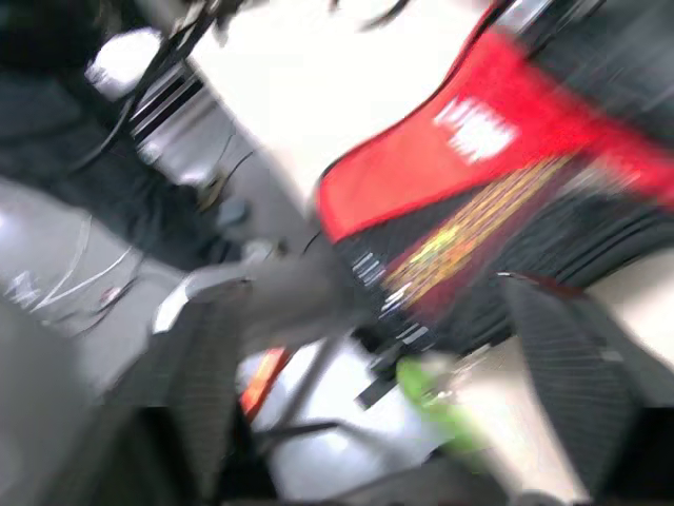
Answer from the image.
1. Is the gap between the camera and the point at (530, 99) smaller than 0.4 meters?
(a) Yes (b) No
a
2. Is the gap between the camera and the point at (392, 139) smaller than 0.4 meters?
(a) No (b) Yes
b
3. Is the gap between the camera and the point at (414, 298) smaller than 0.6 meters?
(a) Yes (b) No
a
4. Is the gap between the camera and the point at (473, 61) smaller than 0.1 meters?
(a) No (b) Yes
a
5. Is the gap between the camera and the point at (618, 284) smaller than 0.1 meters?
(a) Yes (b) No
b
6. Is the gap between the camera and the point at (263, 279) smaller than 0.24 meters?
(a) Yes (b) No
b
